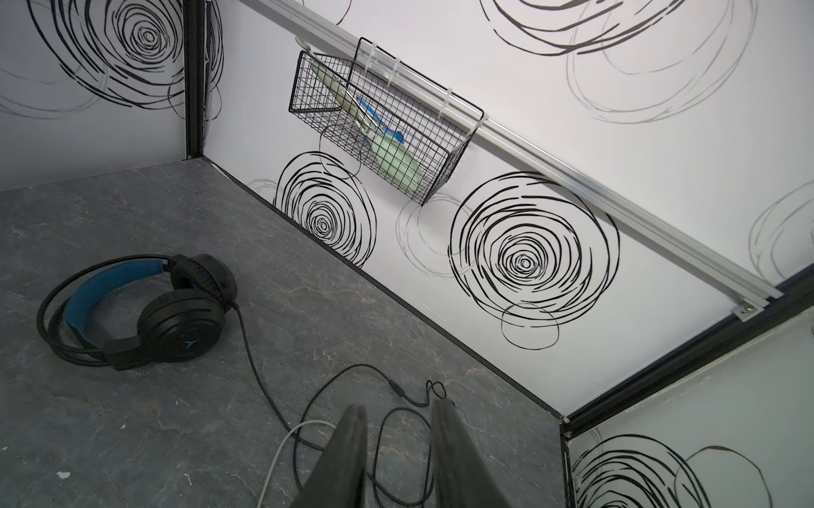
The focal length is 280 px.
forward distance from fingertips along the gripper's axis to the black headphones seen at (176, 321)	0.236 meters.
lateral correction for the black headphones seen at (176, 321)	Left.
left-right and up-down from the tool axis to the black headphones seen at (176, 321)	Left: 0.287 meters and down: 0.156 meters.
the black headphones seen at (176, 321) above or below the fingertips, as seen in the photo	Above.
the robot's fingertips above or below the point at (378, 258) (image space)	Below.
